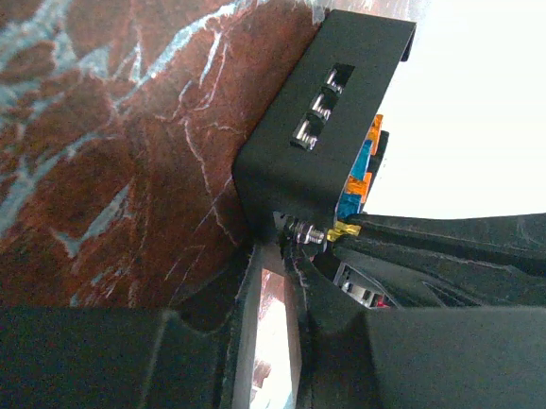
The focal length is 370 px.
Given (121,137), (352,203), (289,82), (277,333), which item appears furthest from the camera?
(277,333)

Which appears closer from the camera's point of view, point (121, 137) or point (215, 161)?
point (121, 137)

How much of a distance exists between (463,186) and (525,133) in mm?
141

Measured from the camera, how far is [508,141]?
655 millimetres

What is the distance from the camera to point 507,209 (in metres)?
0.710

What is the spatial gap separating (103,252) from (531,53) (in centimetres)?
72.6

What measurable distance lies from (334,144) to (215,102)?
3.6 centimetres

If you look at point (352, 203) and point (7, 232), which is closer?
point (7, 232)

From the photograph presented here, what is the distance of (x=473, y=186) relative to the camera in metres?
0.719

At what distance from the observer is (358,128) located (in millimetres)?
106

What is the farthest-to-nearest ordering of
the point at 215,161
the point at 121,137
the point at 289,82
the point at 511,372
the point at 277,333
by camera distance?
the point at 277,333, the point at 289,82, the point at 215,161, the point at 121,137, the point at 511,372

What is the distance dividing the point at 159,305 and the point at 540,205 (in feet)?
2.591

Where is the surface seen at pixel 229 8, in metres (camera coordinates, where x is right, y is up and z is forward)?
(-0.010, 0.043, 0.080)

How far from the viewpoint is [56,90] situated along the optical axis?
5.0 cm

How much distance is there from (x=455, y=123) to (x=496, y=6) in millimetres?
193

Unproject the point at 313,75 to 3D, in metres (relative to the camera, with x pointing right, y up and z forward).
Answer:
(0.013, 0.042, 0.121)

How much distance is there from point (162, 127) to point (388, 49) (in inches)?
3.45

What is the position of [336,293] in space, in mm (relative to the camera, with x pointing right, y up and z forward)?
(16, -22, 91)

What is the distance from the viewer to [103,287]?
0.239 feet

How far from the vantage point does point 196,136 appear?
8.5 centimetres

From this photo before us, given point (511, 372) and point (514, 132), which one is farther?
point (514, 132)

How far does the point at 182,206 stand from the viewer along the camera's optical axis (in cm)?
9.0

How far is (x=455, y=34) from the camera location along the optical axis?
607 mm
